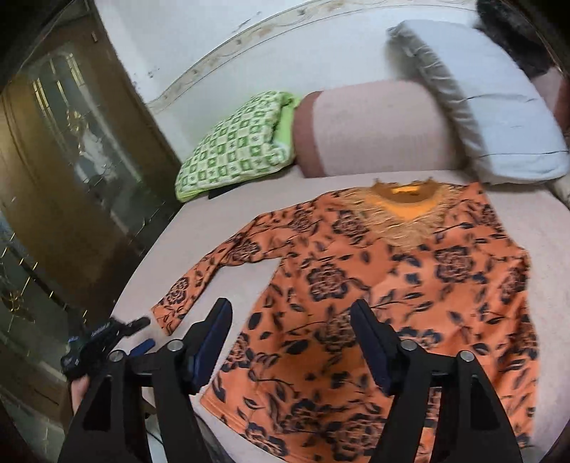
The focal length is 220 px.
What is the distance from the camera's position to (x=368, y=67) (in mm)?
544

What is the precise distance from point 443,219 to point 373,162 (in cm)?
27.2

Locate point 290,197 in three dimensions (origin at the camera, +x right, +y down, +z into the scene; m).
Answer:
(0.006, -0.119, 0.596)

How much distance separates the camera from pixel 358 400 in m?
0.196

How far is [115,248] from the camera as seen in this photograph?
857 millimetres

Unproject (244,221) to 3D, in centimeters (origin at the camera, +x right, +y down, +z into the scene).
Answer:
(-12.1, -5.0, 58.7)

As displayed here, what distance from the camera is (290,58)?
60.3 centimetres

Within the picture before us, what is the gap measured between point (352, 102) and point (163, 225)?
109.7 centimetres

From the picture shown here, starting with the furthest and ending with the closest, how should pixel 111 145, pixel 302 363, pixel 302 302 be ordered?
pixel 111 145 > pixel 302 302 > pixel 302 363

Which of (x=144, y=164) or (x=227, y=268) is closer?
(x=227, y=268)

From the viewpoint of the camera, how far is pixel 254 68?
2.192 ft

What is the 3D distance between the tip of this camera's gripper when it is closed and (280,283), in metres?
0.239

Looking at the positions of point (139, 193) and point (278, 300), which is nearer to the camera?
point (278, 300)

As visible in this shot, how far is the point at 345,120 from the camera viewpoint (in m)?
0.513

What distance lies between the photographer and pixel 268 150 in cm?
60.8

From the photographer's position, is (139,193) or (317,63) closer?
(317,63)

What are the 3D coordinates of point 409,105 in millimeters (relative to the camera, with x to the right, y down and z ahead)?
(308, -343, 419)

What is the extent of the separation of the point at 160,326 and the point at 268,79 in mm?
912

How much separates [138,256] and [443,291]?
124.9cm

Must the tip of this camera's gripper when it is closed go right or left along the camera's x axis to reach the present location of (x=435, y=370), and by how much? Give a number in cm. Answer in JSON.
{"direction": "right", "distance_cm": 5.4}

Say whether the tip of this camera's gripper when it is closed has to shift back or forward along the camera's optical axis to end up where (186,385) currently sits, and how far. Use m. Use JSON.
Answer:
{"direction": "back", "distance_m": 0.070}

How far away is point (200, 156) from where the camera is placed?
0.719 m

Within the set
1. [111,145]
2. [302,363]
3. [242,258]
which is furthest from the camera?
[111,145]

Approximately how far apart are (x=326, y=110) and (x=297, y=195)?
0.870 feet

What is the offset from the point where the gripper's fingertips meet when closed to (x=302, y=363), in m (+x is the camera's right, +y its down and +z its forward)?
(0.017, 0.124, 0.124)

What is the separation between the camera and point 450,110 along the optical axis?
330 mm

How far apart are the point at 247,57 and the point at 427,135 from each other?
2.373 ft
